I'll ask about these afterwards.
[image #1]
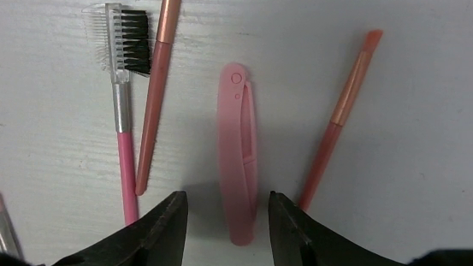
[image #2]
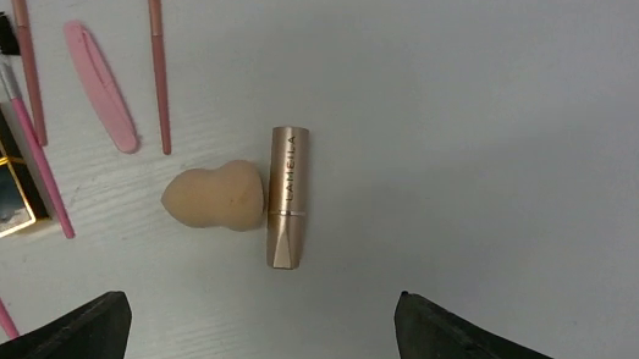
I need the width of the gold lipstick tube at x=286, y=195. 2.1 centimeters
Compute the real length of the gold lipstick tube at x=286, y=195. 7.9 centimeters
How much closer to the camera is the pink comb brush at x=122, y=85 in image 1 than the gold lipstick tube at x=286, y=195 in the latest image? 13.0 centimeters
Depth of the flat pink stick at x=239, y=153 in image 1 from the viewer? 14.1 centimeters
